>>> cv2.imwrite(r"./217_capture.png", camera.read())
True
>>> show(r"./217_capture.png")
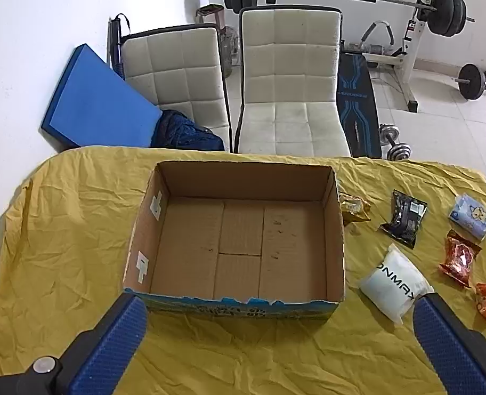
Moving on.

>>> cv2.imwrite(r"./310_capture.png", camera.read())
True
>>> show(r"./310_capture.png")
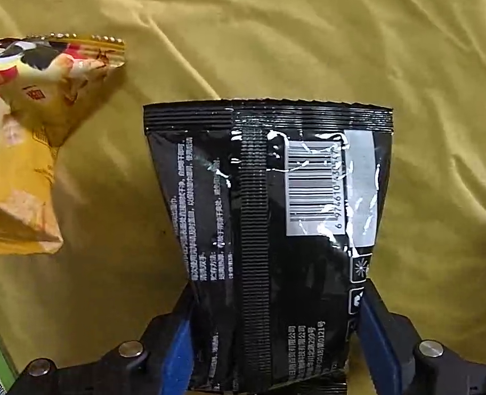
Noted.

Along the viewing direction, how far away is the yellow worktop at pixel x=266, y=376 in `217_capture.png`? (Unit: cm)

47.3 centimeters or so.

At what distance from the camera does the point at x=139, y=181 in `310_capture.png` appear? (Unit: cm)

That's 11.0 centimeters.

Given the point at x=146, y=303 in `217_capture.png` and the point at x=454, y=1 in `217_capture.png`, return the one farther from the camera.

The point at x=454, y=1 in `217_capture.png` sits farther back.

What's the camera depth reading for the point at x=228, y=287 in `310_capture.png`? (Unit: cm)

I'd say 9.0 centimeters.

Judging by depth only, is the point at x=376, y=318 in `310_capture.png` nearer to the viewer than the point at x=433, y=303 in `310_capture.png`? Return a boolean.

true

